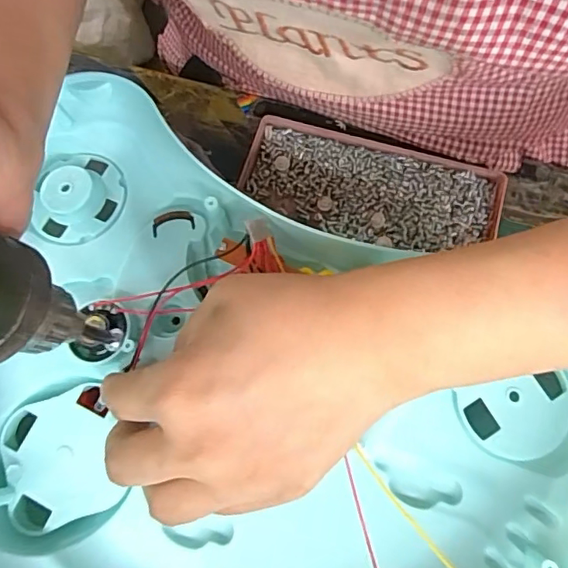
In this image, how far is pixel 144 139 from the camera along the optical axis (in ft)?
0.94

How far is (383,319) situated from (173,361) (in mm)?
77

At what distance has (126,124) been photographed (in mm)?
286

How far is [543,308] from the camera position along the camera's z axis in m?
0.17

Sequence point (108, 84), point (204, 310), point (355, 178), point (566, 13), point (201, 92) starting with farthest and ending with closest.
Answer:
point (201, 92), point (355, 178), point (108, 84), point (204, 310), point (566, 13)

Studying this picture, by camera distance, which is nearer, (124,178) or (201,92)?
(124,178)

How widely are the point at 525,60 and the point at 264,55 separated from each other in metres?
0.14

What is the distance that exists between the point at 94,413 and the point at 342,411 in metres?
0.14

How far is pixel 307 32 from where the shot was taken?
0.701 feet

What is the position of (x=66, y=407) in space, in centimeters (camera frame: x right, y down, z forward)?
(-10.3, 5.5, 27.1)

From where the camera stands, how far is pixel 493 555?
0.23 metres

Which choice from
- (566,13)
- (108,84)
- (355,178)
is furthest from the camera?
(355,178)

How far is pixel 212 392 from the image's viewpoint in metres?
0.19

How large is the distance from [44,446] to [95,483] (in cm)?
3.0

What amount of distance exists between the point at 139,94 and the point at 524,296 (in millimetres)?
222

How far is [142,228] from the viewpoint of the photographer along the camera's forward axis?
28.5 centimetres

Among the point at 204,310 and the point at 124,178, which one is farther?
the point at 124,178

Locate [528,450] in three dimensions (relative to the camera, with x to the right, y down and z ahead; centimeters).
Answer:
(11.2, 7.3, 24.1)

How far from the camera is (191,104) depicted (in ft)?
1.15

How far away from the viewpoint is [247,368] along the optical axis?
18.9 centimetres

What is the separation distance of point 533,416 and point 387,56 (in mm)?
180

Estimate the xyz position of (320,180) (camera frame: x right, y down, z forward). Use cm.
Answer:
(2.4, -6.9, 32.4)
